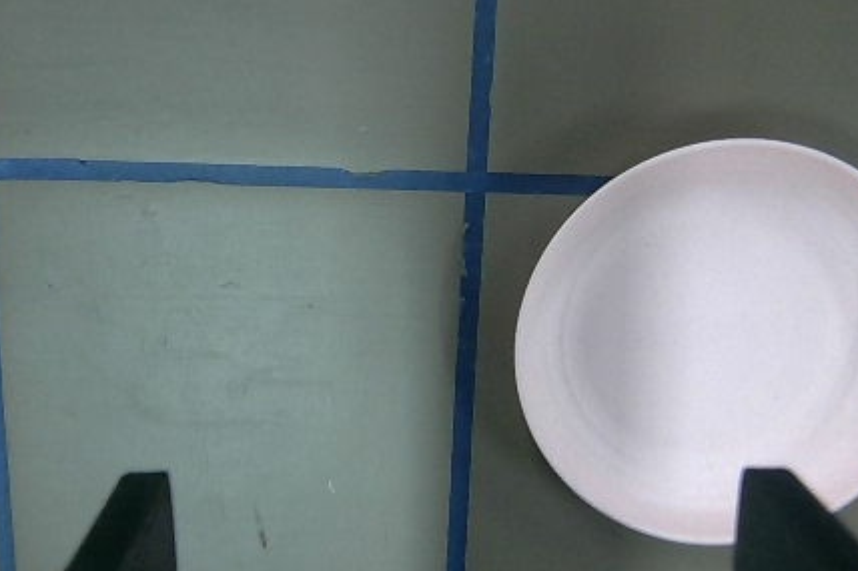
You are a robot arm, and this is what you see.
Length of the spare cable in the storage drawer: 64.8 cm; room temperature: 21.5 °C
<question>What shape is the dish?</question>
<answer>The dish is round.</answer>
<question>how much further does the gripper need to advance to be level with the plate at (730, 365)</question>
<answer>about 29.4 centimeters</answer>
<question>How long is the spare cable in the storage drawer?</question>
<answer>The spare cable is 64.8 cm long.</answer>
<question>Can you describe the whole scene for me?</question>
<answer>The camera looks down on a grey-green surface divided by lines of blue tape, with a few small marks and scuffs on it. On the right is a pinkish-white round dish with nothing in it, partly cut off by the edge of the photo. Two dark gripper fingers poke in from the bottom.</answer>
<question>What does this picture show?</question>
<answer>A pale, empty dish sits on a grey-green surface marked with strips of blue tape, with two dark gripper fingers at the bottom edge.</answer>
